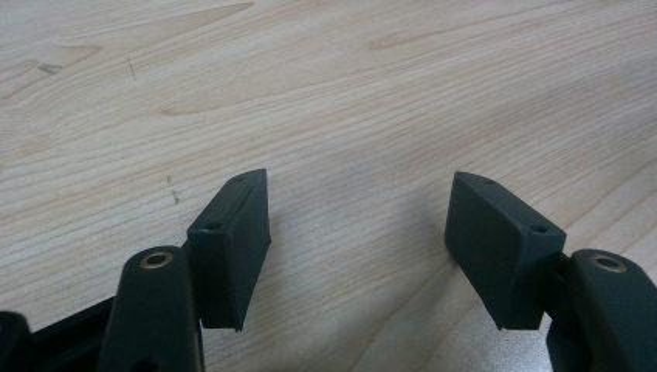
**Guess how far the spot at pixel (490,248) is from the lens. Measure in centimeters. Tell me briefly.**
The depth of the spot at pixel (490,248) is 7.4cm.

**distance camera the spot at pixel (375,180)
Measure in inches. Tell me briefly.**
The camera is separated from the spot at pixel (375,180) by 4.7in.

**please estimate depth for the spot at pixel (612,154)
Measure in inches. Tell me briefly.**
The estimated depth of the spot at pixel (612,154) from the camera is 4.9in.

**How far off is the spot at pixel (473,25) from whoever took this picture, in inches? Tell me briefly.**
In this image, the depth of the spot at pixel (473,25) is roughly 6.3in.

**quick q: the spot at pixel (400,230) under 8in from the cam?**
yes

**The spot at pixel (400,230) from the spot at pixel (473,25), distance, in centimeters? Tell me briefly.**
The distance from the spot at pixel (400,230) to the spot at pixel (473,25) is 11.4cm.

